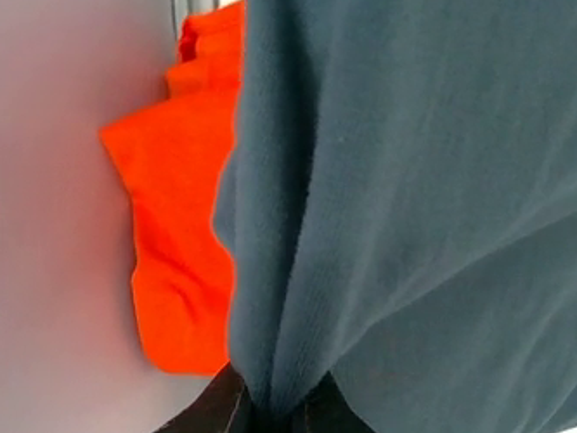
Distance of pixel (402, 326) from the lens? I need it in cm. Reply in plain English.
Somewhere near 17.9 cm.
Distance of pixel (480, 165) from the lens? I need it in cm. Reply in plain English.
Somewhere near 16.2 cm.
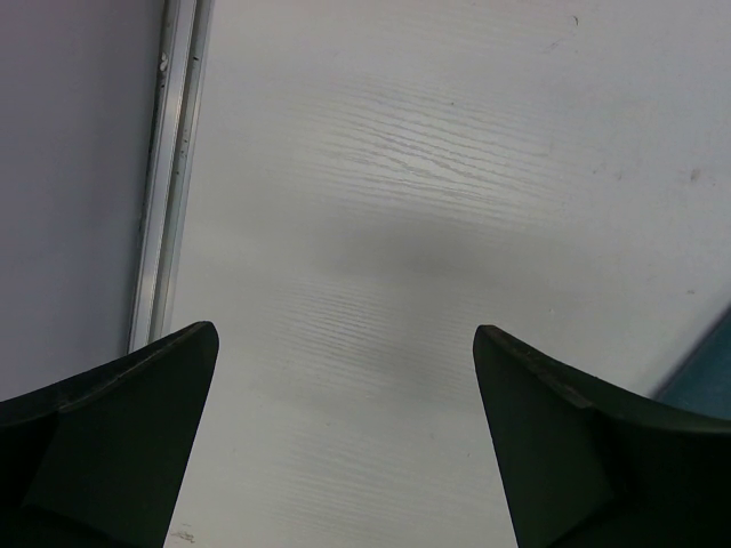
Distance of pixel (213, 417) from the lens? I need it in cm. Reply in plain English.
Somewhere near 29.3 cm.
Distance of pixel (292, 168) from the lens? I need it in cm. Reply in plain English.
Somewhere near 25.9 cm.
